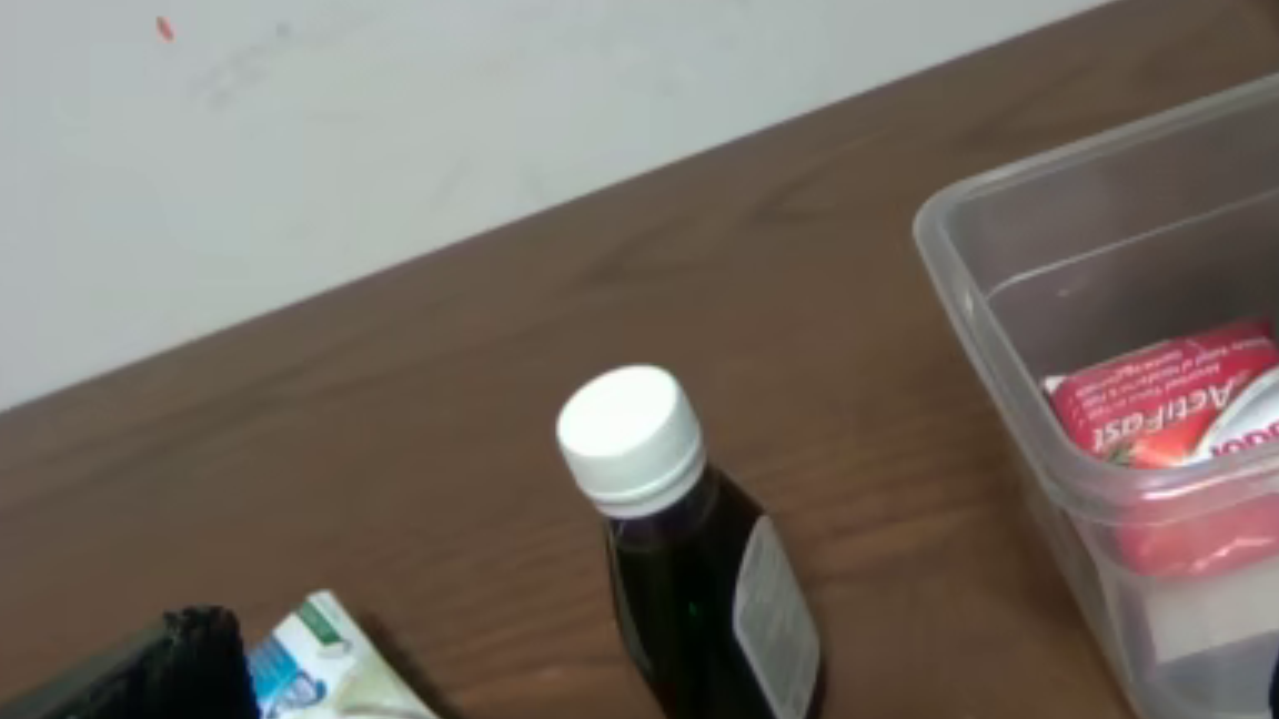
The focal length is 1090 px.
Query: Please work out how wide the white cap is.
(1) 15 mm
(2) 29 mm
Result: 2
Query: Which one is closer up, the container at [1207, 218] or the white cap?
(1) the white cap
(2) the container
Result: 1
